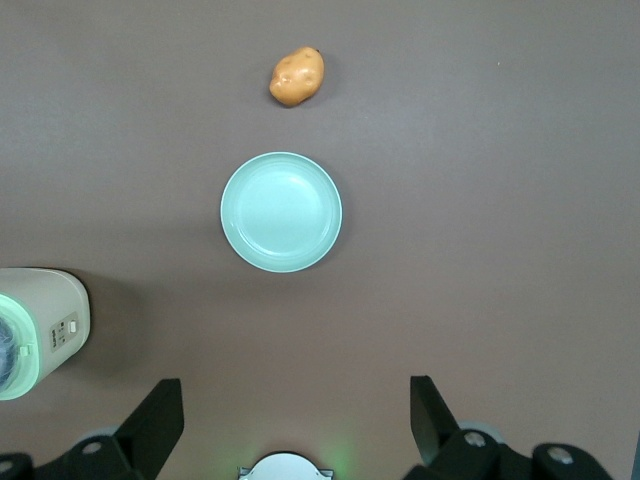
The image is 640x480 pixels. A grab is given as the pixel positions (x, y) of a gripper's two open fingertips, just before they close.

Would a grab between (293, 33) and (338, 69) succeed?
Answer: No

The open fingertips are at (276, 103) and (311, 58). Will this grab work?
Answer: No

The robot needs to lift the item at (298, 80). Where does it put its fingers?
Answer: [[285, 52], [310, 104]]

